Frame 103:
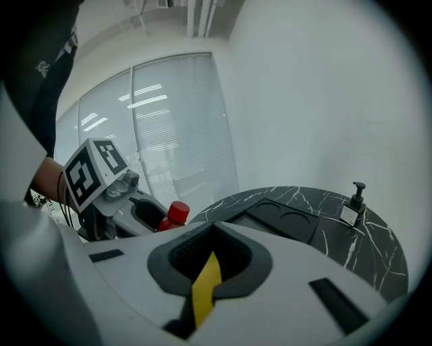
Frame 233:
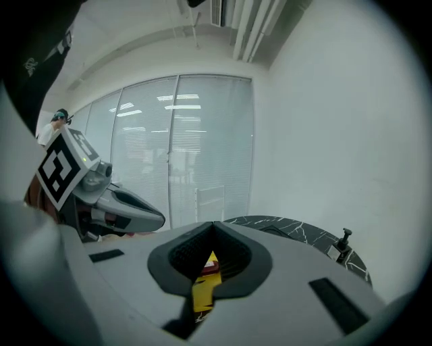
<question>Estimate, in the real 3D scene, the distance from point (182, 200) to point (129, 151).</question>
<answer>approx 1079 mm</answer>
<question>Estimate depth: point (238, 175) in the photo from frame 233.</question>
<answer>Somewhere near 1297 mm.</answer>
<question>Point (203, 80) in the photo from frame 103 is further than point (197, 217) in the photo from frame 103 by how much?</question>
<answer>538 mm behind.</answer>
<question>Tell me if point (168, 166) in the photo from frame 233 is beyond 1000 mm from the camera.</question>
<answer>Yes</answer>
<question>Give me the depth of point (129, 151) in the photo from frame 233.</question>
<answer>Approximately 1228 mm.</answer>
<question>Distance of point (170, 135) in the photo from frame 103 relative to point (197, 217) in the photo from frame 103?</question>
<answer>I get 964 mm.</answer>
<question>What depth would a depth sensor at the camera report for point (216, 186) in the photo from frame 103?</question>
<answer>I'd estimate 1264 mm.</answer>
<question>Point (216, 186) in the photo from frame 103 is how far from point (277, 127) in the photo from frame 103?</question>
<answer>Looks like 918 mm.</answer>
